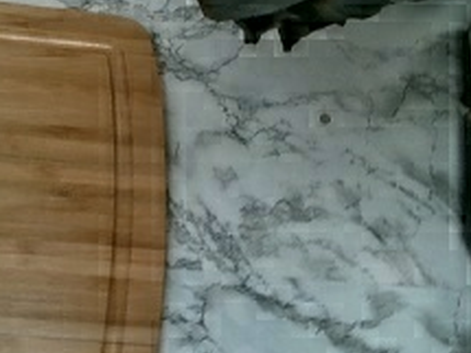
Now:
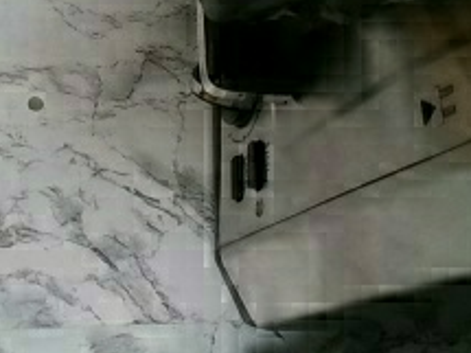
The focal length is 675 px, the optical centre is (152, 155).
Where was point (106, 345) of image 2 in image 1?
[378, 298]
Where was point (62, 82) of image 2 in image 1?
[344, 102]
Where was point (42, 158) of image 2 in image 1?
[330, 159]
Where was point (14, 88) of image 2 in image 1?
[310, 107]
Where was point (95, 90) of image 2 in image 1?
[368, 109]
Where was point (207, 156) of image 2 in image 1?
[453, 163]
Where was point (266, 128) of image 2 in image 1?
out of view
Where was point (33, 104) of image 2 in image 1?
[324, 118]
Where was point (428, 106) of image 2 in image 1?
out of view
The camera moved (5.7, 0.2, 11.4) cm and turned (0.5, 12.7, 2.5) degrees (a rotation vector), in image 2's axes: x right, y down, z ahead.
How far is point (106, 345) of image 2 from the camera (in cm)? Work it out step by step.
Match in image 1: (378, 298)
Lens distortion: small
With the camera's turn undone = (378, 298) rotated by (-0.5, -12.7, -2.5) degrees = (227, 291)
Disparity in x = 227 − 106 = 121 px
Pixels from centre = 227 − 152 = 75 px
Depth = (focal length × move right − pixels from centre × move ahead) ÷ disparity = (675 × 5.7 − 75 × 11.4) ÷ 121 = (3847.5 − 855) ÷ 121 = 2992.5 ÷ 121 = 24.7 cm
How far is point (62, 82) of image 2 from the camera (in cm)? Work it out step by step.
Match in image 1: (344, 102)
Lens distortion: small
With the camera's turn undone = (344, 102) rotated by (-0.5, -12.7, -2.5) degrees = (187, 105)
Disparity in x = 187 − 62 = 125 px
Pixels from centre = 187 − 152 = 35 px
Depth = (focal length × move right − pixels from centre × move ahead) ÷ disparity = (675 × 5.7 − 35 × 11.4) ÷ 125 = (3847.5 − 399) ÷ 125 = 3448.5 ÷ 125 = 27.6 cm
